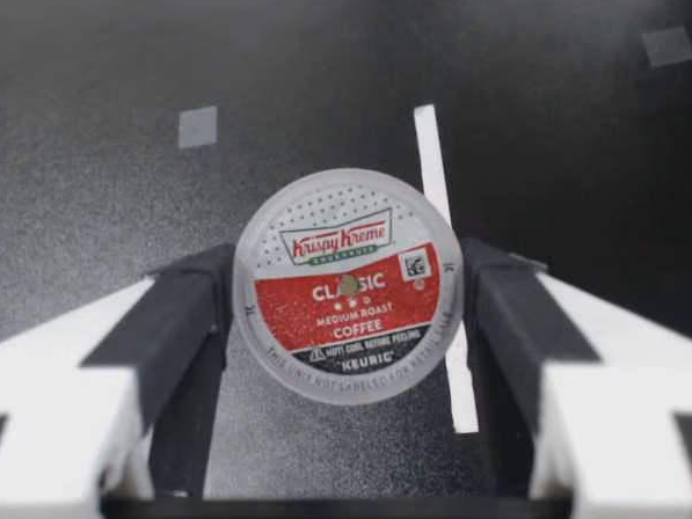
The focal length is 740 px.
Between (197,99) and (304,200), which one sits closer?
(304,200)

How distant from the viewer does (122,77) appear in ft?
1.22

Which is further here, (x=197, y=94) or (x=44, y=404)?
(x=197, y=94)

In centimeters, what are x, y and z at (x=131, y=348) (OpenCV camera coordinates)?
(-2.2, 0.9, 7.6)

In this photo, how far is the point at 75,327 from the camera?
82 mm

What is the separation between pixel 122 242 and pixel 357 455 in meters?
0.14

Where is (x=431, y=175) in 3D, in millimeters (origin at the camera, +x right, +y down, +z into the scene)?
(36, -36, 313)

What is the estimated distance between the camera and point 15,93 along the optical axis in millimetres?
380

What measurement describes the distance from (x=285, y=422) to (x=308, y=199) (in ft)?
0.57

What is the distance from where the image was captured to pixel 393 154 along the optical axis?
0.32 meters

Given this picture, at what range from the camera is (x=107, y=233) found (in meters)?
0.33

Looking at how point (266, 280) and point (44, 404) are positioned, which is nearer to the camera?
point (44, 404)

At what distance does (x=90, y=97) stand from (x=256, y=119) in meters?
0.09

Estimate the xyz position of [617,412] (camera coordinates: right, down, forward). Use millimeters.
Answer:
(23, 13, 64)

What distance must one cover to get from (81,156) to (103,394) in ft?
1.02

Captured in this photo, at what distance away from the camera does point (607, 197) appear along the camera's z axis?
295 millimetres

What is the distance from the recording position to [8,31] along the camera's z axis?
1.322 feet

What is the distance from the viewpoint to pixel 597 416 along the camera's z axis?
63mm

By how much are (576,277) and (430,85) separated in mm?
112

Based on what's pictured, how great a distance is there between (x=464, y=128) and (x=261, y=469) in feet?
0.54

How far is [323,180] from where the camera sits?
121 mm

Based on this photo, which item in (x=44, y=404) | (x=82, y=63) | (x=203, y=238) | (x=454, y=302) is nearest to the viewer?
(x=44, y=404)

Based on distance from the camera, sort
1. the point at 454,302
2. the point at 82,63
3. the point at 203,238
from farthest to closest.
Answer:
the point at 82,63
the point at 203,238
the point at 454,302
